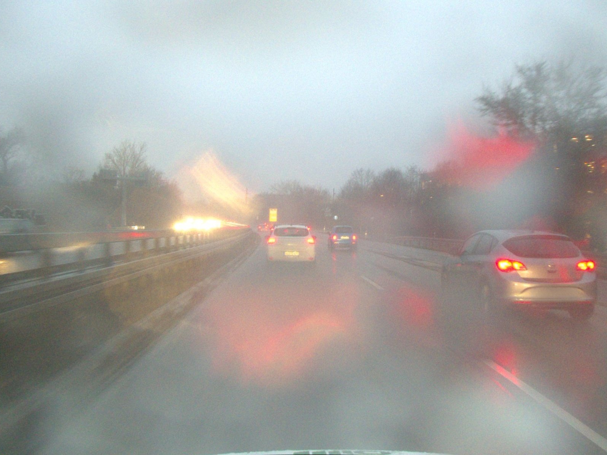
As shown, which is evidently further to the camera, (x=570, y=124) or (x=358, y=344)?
(x=570, y=124)

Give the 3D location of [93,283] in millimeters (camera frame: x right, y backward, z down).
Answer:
(-2980, -8716, 761)

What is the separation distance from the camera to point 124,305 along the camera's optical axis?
1043cm

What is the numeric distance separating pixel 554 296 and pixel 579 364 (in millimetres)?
975

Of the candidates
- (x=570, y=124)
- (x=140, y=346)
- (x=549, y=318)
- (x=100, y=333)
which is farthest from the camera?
(x=570, y=124)

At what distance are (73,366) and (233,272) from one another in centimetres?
1364

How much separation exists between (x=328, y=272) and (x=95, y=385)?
48.0ft

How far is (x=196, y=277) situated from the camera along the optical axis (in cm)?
1656

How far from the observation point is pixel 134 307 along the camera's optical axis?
10410mm

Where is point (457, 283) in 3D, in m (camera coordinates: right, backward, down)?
(3.06, -12.19, 1.07)

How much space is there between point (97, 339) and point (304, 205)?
12.7 metres

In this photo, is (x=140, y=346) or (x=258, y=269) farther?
(x=258, y=269)

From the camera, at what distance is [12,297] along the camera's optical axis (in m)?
5.90

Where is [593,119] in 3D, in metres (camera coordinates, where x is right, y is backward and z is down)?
(13.26, -27.81, -4.70)

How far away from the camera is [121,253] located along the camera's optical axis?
12014 mm

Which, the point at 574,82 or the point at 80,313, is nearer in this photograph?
the point at 80,313

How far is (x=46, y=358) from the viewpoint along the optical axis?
22.5 ft

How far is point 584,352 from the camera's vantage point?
8.80m

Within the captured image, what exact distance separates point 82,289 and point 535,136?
91.5 feet

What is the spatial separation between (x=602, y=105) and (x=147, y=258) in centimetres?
2389

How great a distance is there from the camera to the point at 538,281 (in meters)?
9.06

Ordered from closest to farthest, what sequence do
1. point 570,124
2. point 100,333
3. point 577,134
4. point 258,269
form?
point 100,333 < point 258,269 < point 570,124 < point 577,134

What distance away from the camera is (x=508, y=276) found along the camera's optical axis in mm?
9293
